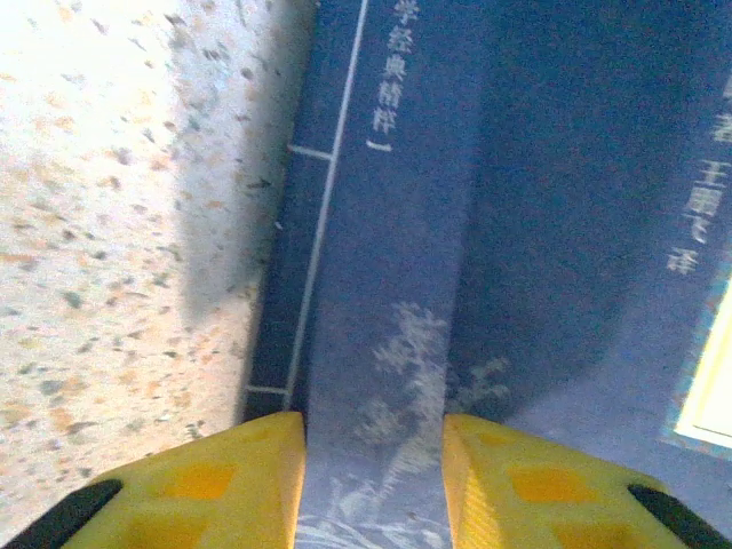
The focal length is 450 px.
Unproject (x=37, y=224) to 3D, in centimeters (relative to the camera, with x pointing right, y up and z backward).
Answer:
(-5.4, 0.8, -7.2)

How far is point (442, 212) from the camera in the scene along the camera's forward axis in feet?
0.311

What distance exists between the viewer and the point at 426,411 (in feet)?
0.331

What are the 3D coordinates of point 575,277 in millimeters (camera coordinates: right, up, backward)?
(45, -1, -94)

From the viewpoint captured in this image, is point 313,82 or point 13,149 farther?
point 313,82

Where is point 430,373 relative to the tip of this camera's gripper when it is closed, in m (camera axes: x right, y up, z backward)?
(0.013, 0.012, -0.007)

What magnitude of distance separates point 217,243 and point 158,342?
0.90 inches

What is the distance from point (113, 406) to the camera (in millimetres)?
84

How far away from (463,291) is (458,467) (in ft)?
0.118

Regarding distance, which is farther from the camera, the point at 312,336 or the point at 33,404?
the point at 312,336

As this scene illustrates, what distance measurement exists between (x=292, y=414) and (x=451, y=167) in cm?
6.0

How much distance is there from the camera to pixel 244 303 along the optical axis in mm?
98

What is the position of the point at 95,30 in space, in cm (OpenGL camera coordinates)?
(-4.5, 4.1, -7.3)

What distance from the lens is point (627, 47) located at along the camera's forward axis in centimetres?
8.9

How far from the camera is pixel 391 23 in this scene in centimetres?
9.0

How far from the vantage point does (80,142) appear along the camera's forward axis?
7.5 centimetres

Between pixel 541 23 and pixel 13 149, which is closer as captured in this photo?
pixel 13 149

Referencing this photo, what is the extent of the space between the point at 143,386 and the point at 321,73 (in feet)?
0.241

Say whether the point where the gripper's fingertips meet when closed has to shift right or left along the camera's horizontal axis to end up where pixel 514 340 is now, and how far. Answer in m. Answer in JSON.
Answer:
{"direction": "right", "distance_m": 0.031}

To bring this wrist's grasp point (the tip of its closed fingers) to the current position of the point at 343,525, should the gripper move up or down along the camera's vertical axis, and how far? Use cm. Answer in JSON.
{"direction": "down", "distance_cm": 2.7}

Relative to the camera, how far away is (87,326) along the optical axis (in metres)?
0.079

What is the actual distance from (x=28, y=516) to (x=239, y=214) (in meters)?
0.066

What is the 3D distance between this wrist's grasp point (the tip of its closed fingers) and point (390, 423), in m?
0.010

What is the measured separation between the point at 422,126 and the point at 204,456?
7.4 centimetres

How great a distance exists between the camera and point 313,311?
0.099m
